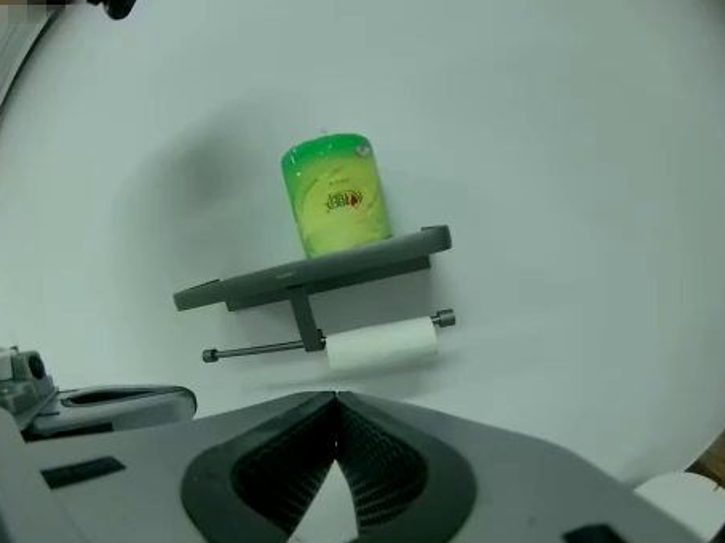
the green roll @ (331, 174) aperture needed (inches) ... 3.3
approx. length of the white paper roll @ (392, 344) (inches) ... 4.1
